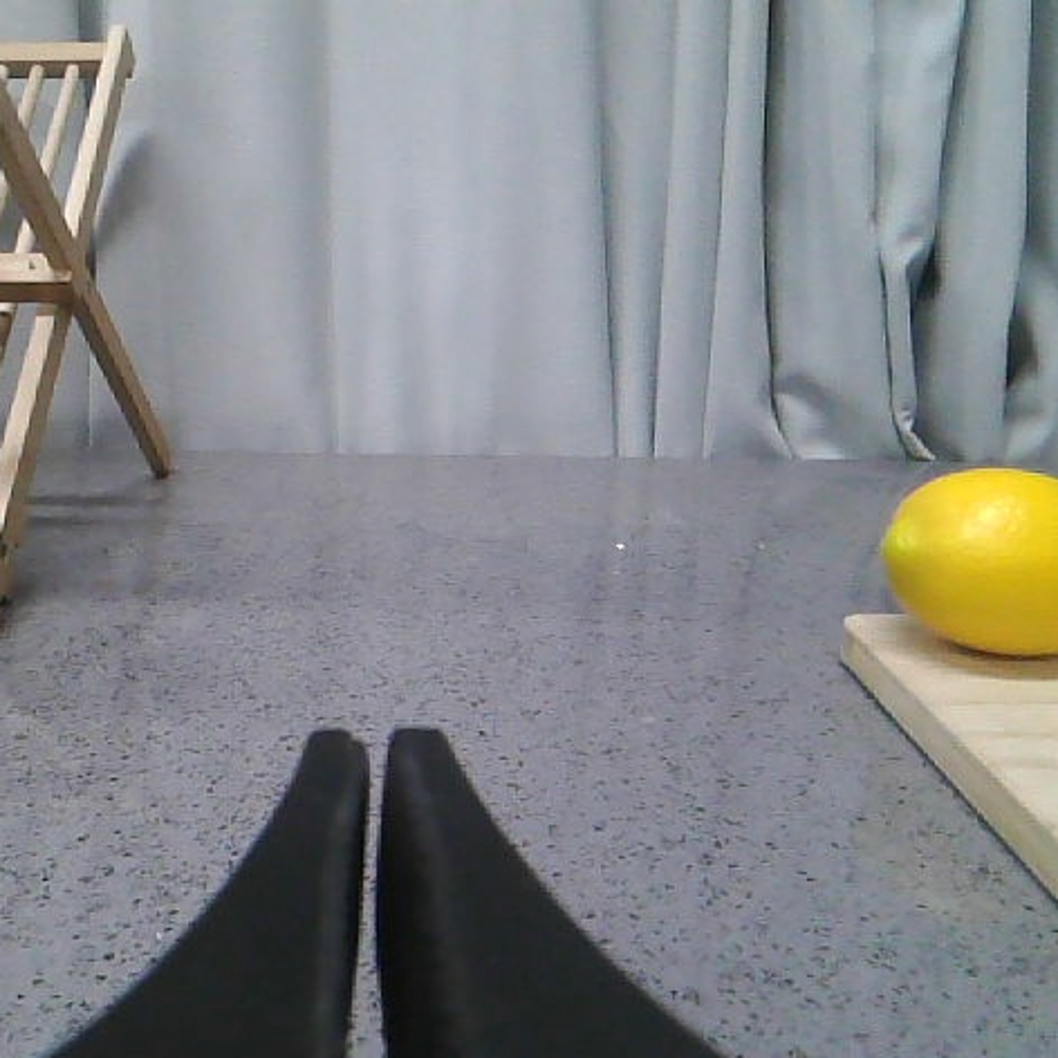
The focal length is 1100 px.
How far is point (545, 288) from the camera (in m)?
0.743
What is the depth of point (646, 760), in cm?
36.2
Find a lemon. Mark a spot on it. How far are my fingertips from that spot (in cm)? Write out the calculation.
Where the fingertips would meet: pixel (374, 806), depth ≈ 11.6 cm
Lemon: pixel (987, 550), depth ≈ 36.3 cm
Ahead = object depth - fingertip depth = 36.3 - 11.6 = 24.7 cm
Right of the fingertips ≈ 19.9 cm
Down from the fingertips ≈ -1.4 cm
Distance = sqrt(ahead^2 + right^2 + down^2) = sqrt(24.7^2 + 19.9^2 + (-1.4)^2) = 31.7 cm
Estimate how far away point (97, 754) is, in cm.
37.2
